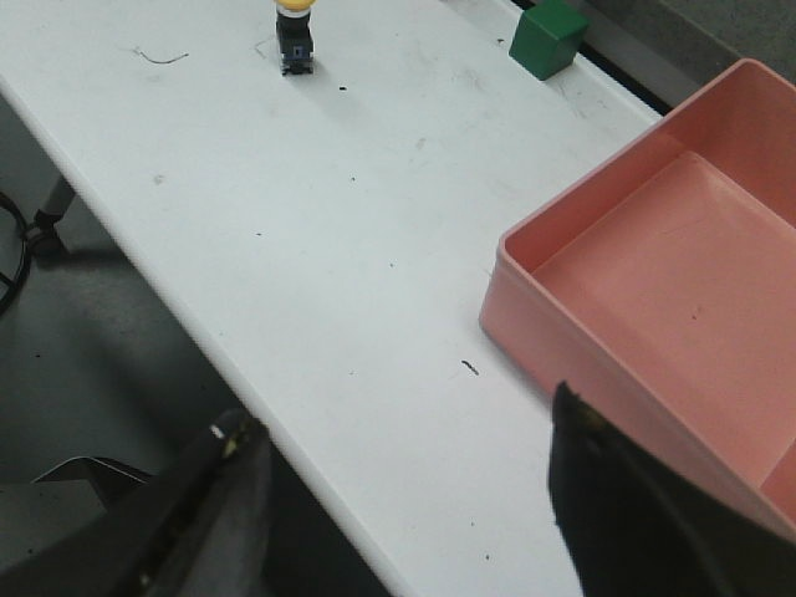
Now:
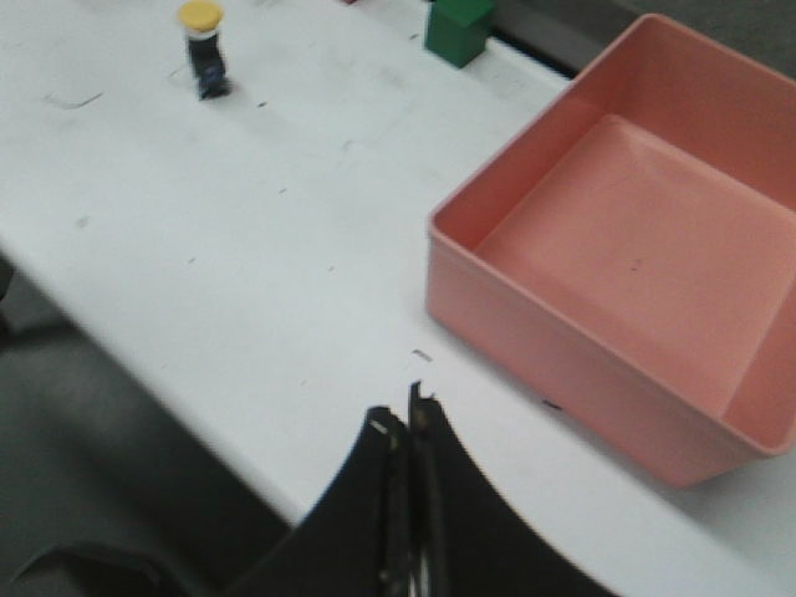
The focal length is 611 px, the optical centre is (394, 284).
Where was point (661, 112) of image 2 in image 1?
[744, 158]
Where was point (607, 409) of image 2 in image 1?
hidden
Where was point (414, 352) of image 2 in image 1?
[463, 363]
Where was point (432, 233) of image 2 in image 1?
[501, 254]
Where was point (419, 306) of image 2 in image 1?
[471, 318]
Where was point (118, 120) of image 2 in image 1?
[202, 83]
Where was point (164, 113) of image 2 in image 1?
[247, 83]
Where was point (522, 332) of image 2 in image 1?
[576, 366]
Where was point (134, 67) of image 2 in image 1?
[224, 32]
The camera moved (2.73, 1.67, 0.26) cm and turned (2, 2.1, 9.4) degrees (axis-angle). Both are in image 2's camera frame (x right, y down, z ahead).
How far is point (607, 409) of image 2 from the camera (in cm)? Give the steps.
Match in image 1: hidden, so can't triangulate
Depth: about 38.6 cm
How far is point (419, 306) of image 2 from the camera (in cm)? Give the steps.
Match in image 1: (471, 318)
Lens distortion: small
Corrected for the turn = (471, 318) rotated by (-2, -2.1, -9.4) degrees = (455, 328)
Shift in x = 455 - 419 = 36 px
Pixels from centre = 455 - 394 = 61 px
Depth = (focal length * move right - pixels from centre * move ahead) / shift = (611 * 2.73 - 61 * 0.26) / 36 = (1668.03 - 15.86) / 36 = 1652.17 / 36 = 45.9 cm
